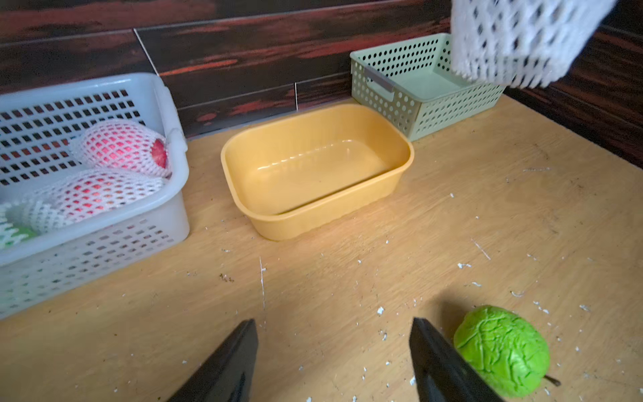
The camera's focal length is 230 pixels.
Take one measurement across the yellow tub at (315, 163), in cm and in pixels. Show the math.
Physical span ~ 15.7 cm
Edges: (297, 114), (341, 216)
Span in pixels = sqrt((341 - 297)**2 + (216 - 114)**2) = 111 px
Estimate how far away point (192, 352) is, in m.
0.215
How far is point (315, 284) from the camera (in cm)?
25.9
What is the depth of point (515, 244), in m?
0.300
